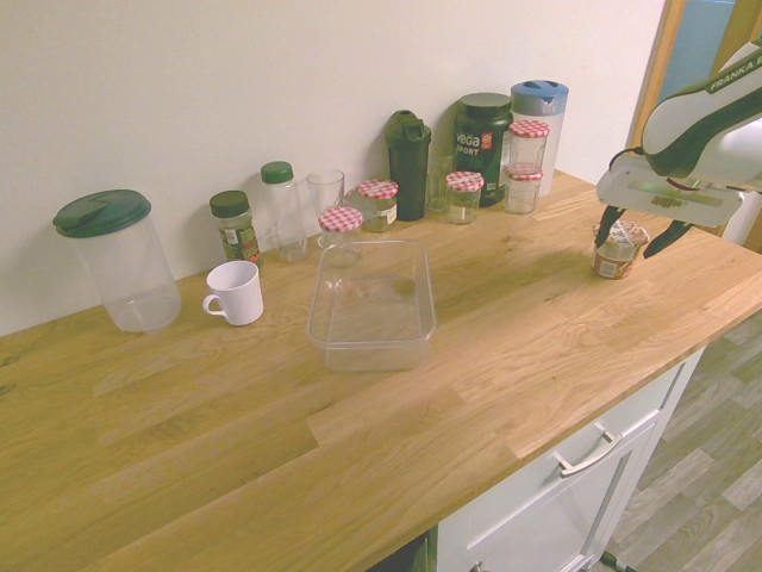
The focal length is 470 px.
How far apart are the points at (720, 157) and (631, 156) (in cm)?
16.9
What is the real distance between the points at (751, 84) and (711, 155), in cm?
9.0
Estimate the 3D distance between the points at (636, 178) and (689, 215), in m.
0.114
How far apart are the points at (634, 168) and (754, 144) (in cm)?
17.5
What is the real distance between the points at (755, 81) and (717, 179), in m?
0.134
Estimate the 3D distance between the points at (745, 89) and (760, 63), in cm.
2.3
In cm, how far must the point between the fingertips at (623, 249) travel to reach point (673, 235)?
7.8
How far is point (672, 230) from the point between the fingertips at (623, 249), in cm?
8.2
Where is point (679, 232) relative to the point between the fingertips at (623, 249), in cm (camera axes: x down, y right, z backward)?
-2.2, 5.8, 6.1
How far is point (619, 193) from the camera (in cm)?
70.5
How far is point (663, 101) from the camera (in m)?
0.540
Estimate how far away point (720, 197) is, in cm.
68.3
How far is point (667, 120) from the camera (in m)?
0.520
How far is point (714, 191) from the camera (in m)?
0.662
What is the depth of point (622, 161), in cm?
68.0
